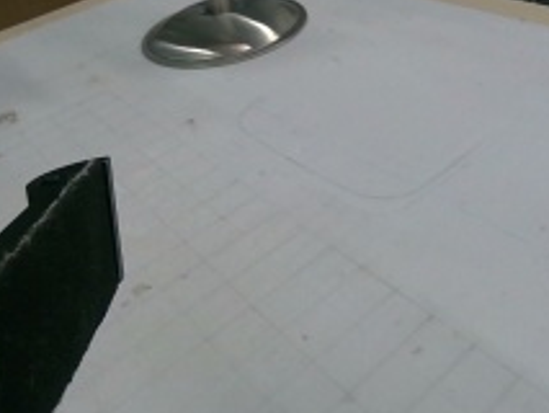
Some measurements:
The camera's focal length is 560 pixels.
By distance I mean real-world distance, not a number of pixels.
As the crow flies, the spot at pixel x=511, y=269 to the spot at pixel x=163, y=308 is 6.0 inches.
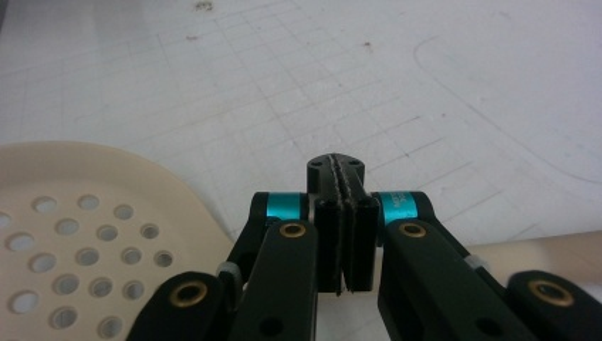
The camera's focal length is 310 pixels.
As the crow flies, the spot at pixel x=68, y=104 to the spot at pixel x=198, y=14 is 5.1 inches.
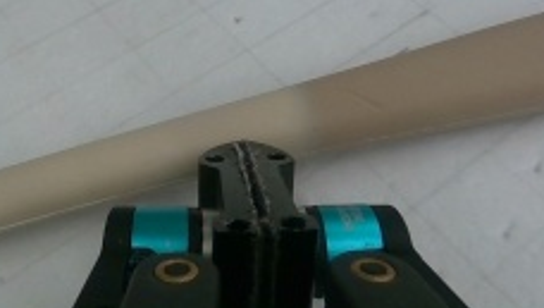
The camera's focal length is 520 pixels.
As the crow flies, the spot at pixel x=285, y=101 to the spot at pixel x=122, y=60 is 2.2 inches.
